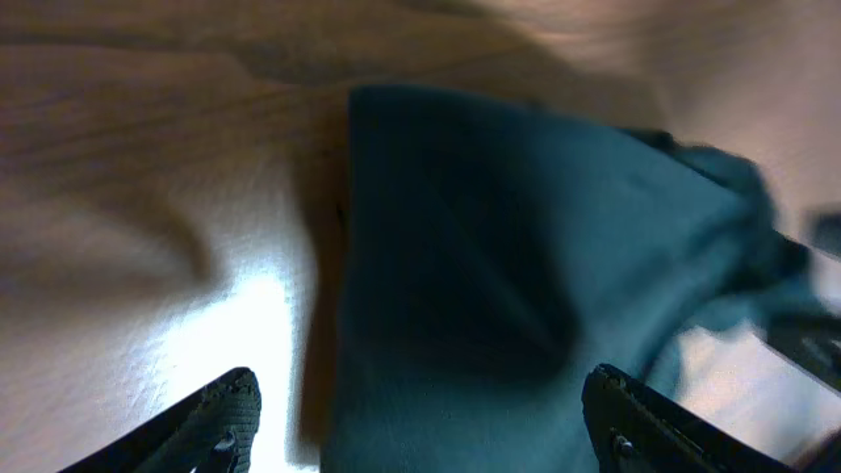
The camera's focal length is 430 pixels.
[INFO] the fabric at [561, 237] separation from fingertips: 9.1 cm
